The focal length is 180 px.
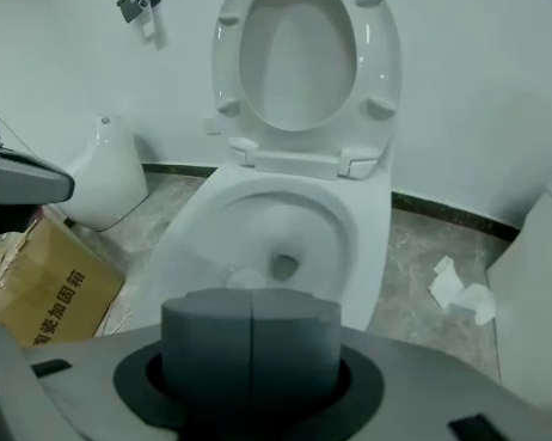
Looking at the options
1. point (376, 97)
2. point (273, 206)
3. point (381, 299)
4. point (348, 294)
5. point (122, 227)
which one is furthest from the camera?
point (122, 227)

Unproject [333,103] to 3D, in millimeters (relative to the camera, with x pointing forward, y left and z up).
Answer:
(290, -109, 210)

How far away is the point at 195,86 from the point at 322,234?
32.96 inches

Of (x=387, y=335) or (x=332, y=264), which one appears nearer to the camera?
(x=332, y=264)

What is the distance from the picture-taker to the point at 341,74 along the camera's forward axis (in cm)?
26.8

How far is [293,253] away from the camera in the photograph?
486 millimetres

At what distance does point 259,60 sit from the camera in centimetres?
28.9

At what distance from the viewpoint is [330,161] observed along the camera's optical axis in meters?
0.319

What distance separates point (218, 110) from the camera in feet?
1.108

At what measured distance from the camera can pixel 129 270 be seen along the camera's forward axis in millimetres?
659

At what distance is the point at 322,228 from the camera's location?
1.325 feet

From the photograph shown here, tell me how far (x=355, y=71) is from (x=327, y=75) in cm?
6.7

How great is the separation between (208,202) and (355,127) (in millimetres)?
303

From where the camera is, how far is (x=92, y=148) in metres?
0.621

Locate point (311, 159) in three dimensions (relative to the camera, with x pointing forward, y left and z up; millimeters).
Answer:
(331, -68, 115)

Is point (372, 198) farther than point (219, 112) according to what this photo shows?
No

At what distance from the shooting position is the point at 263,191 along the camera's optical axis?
0.392 meters

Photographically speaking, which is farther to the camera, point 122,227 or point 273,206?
point 122,227

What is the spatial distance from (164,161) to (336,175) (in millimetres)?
1250

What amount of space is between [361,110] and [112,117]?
3.951ft

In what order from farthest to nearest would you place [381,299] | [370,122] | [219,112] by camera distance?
[381,299]
[219,112]
[370,122]

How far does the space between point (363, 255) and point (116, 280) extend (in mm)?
885

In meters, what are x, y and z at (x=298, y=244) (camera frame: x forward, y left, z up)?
(0.466, -0.058, -0.062)
